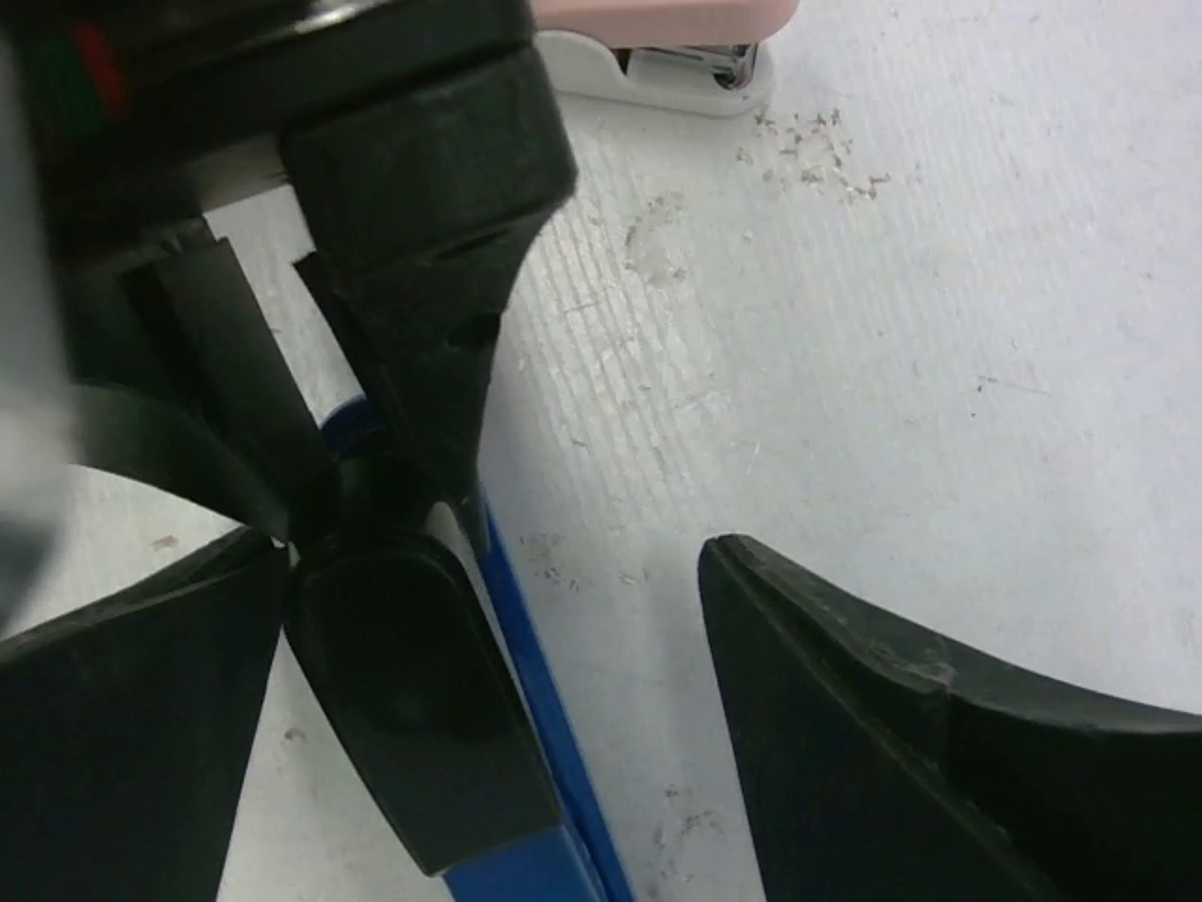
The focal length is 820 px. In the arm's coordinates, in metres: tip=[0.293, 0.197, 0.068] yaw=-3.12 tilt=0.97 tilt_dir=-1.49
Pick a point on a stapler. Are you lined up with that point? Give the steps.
Stapler: at (663, 55)
Spot straight below the gripper: (490, 549)
Error right in the picture: about 0.038 m
Error up in the picture: about 0.122 m
Picture right, in the arm's axes = (cos(yaw), sin(yaw)) = (cos(-3.12), sin(-3.12)) = (-1.000, -0.022)
Picture up, in the arm's axes = (-sin(yaw), cos(yaw)) = (0.022, -1.000)
Move = error right * picture right + error up * picture up = 0.038 * (-1.000, -0.022) + 0.122 * (0.022, -1.000) = (-0.035, -0.123) m
Target = tip + move = (0.293, 0.197) + (-0.035, -0.123) = (0.258, 0.074) m
Length of the move = sqrt((-0.035)^2 + (-0.123)^2) = 0.128 m
Lined up (within 0.02 m)? 0.128 >= 0.02, so no
